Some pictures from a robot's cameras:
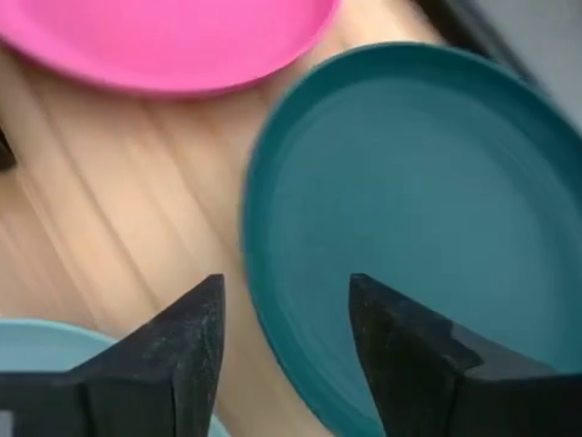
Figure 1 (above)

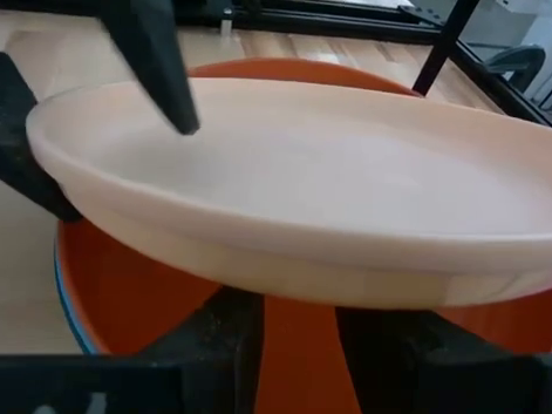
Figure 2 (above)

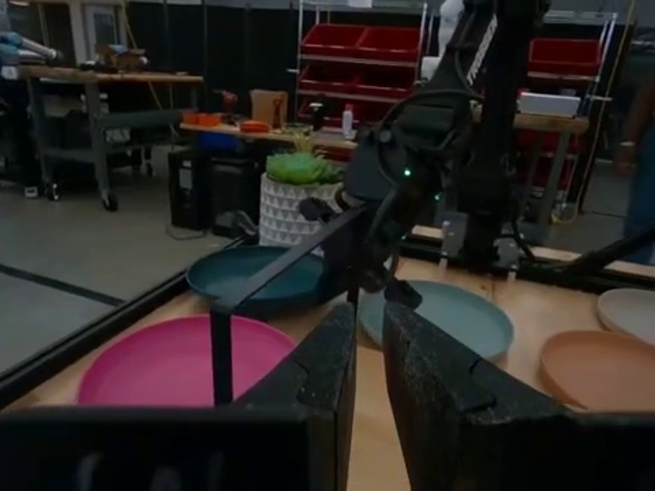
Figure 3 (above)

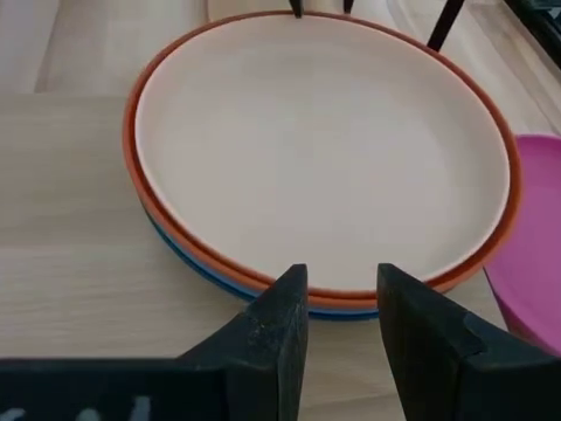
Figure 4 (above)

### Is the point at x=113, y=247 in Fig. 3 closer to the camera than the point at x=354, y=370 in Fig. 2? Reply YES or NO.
NO

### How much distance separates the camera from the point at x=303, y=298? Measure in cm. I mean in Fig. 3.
53.7 cm

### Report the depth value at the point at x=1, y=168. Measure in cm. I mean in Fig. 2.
10.3 cm

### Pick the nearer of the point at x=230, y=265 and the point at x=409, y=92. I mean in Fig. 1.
the point at x=230, y=265

